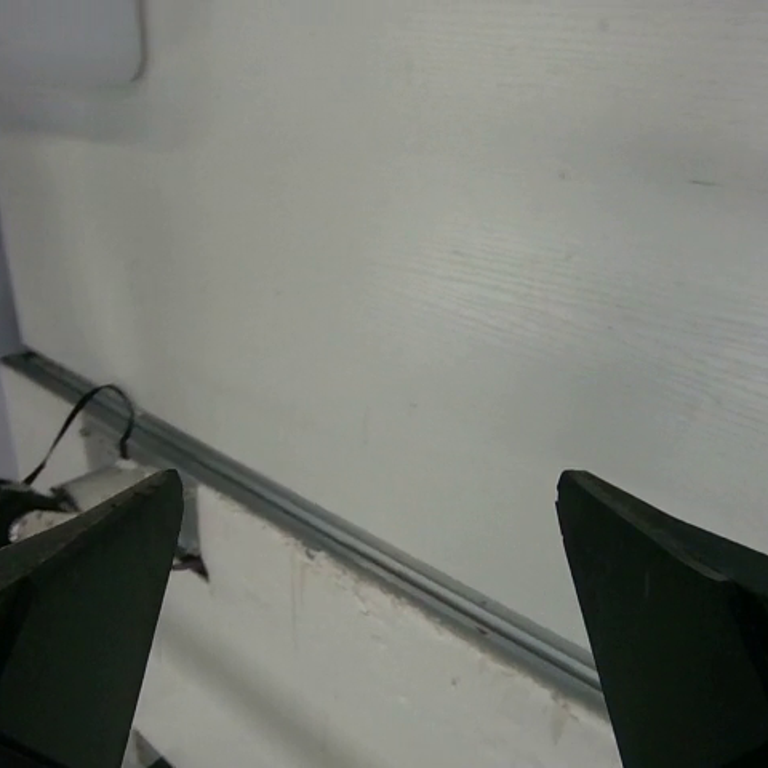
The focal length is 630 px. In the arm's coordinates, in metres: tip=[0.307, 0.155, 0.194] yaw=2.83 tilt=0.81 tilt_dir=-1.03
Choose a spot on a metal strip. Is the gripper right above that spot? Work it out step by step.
Metal strip: at (460, 607)
Where the gripper would land: (633, 320)
Error right in the image: about -0.091 m
Error up in the image: about -0.216 m
Image right, in the arm's axes = (cos(yaw), sin(yaw)) = (cos(2.83), sin(2.83)) = (-0.952, 0.307)
Image up, in the arm's axes = (-sin(yaw), cos(yaw)) = (-0.307, -0.952)
Move = error right * image right + error up * image up = -0.091 * (-0.952, 0.307) + (-0.216) * (-0.307, -0.952) = (0.153, 0.178) m
Target = tip + move = (0.307, 0.155) + (0.153, 0.178) = (0.460, 0.333) m
Distance to move = sqrt(0.153^2 + 0.178^2) = 0.235 m
Lined up (within 0.02 m)? 0.235 >= 0.02, so no
